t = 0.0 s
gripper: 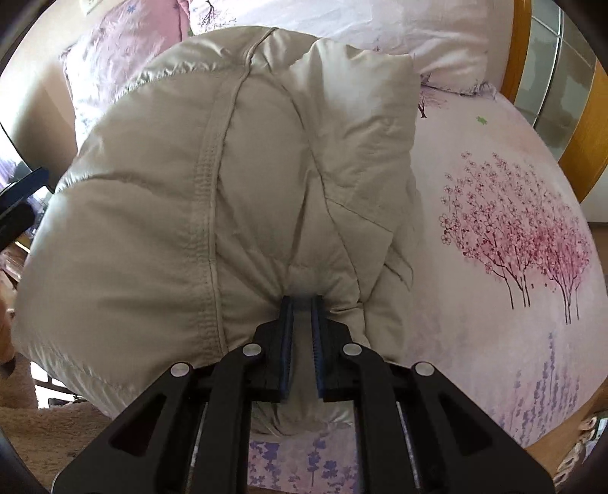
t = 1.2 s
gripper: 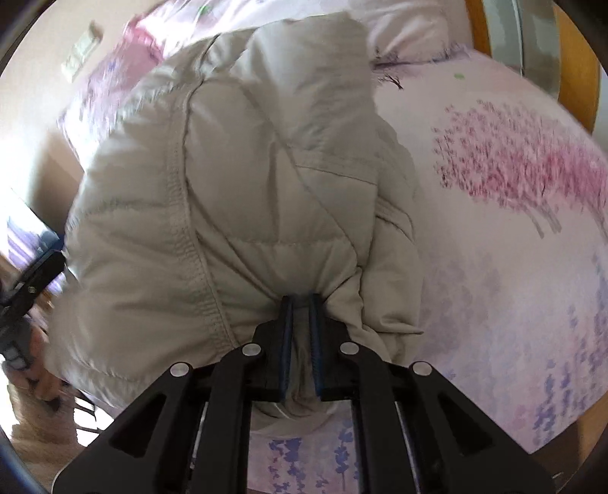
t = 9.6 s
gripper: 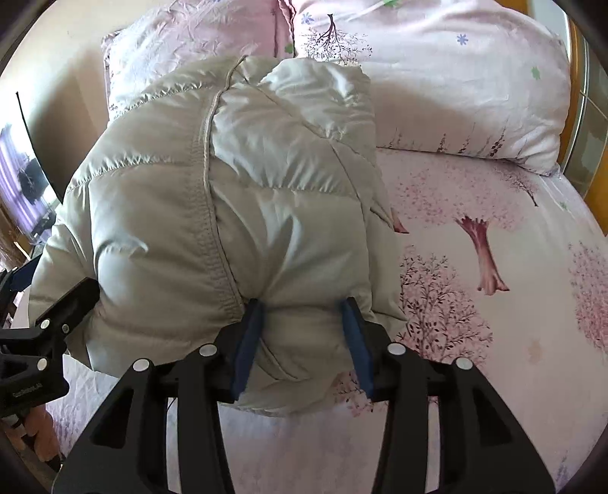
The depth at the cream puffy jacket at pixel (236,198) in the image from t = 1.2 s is 98 mm.
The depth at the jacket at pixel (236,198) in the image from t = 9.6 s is 108 mm.
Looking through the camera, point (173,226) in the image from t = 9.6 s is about 99 mm away.
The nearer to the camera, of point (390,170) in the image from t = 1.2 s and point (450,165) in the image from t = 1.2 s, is point (390,170) in the image from t = 1.2 s.
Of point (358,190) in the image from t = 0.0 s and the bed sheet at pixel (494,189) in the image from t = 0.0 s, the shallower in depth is point (358,190) in the image from t = 0.0 s.
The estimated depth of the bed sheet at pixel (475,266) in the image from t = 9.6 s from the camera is 170 mm.
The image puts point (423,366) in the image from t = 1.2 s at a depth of 64 mm.
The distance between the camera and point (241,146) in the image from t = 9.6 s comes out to 110 mm.
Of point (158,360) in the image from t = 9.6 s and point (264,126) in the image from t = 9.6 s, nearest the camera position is point (158,360) in the image from t = 9.6 s.
